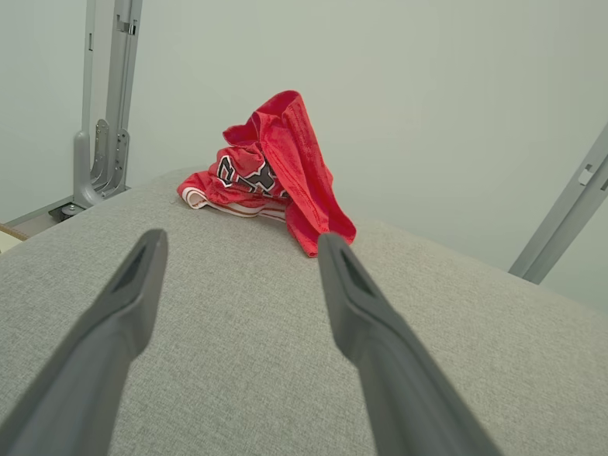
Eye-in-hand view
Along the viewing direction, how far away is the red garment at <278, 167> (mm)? 392
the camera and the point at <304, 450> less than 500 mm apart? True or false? True
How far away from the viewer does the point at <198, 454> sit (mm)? 193
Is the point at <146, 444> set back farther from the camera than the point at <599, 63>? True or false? False
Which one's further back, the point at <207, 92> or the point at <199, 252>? point at <207, 92>
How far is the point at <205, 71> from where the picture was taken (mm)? 662
